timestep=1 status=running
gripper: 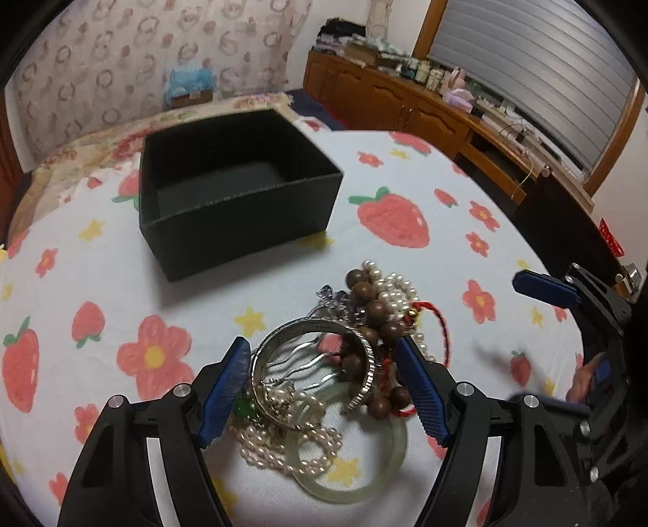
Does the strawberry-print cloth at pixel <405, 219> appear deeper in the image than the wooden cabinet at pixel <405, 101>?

No.

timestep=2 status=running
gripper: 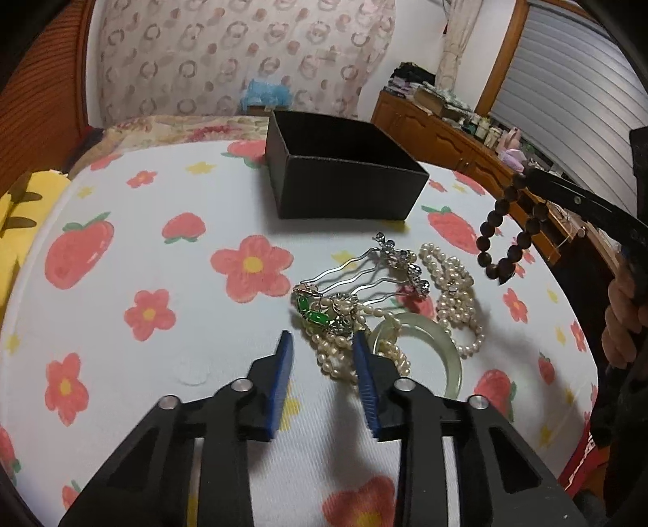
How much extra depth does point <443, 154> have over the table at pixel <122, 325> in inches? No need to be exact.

49 inches.

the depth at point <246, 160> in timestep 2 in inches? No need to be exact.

10 inches.

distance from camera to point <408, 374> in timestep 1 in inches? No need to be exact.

4 inches.

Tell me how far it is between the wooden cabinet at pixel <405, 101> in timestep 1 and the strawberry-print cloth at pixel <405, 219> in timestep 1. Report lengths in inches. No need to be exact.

53 inches.

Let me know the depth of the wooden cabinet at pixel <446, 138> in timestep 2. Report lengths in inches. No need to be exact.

51 inches.

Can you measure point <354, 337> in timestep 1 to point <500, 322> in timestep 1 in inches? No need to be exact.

7 inches.

